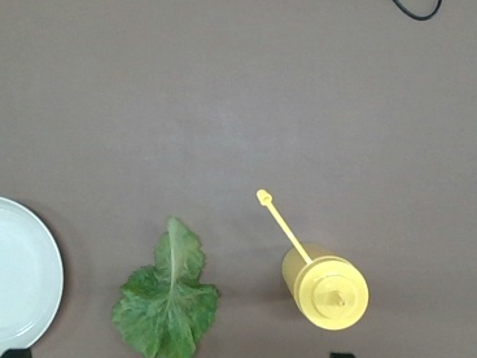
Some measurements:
<question>Which horizontal direction does the leaf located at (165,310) take toward the yellow squeeze bottle in this image, right or left?</question>
<answer>Right.</answer>
<question>Does the leaf come in wider than 16 cm? (yes/no)</question>
<answer>No.</answer>
